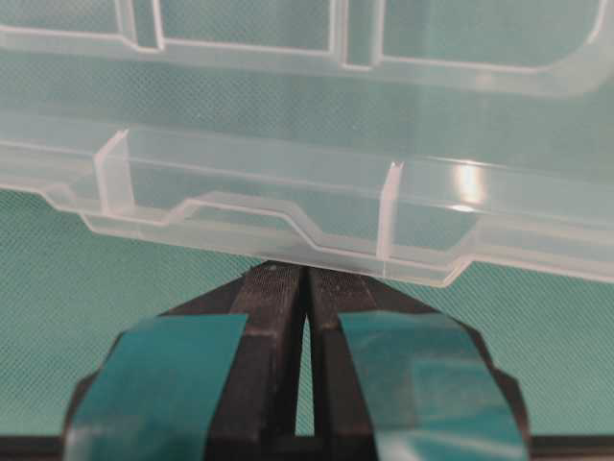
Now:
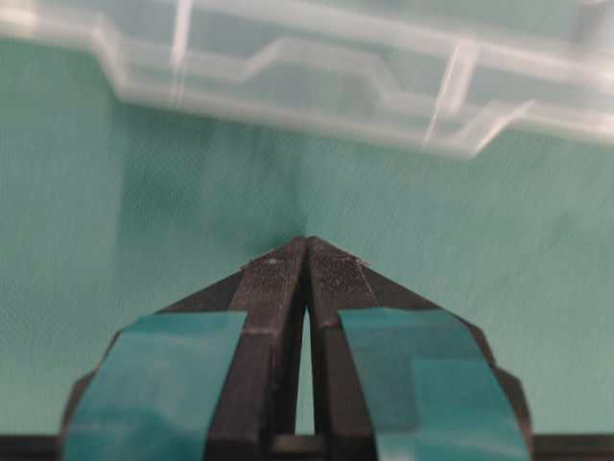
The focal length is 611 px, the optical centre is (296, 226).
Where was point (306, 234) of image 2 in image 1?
hidden
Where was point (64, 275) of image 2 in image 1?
[63, 371]
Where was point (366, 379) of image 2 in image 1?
on the gripper
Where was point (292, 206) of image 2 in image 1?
hidden
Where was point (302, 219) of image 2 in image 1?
hidden
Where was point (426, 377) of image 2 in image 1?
on the gripper
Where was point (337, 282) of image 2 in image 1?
on the gripper
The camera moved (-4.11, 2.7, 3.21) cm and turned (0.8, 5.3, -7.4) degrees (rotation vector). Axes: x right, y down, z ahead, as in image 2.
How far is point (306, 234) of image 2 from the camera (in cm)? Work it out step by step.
Match in image 1: hidden, so can't triangulate
Depth ≈ 16.8 cm
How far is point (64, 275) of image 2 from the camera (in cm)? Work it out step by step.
Match in image 1: (63, 371)
Lens distortion: small
Corrected for the turn = (63, 371) rotated by (-0.8, -5.3, 7.4) degrees = (-23, 350)
Shift in x = -23 - 64 = -87 px
Pixels from centre = -23 - 296 = -319 px
Depth = (focal length × move right - pixels from centre × move ahead) / shift = (611 × (-4.11) - (-319) × 3.21) / (-87) = (-2511.21 - (-1023.99)) / (-87) = -1487.22 / (-87) = 17.1 cm
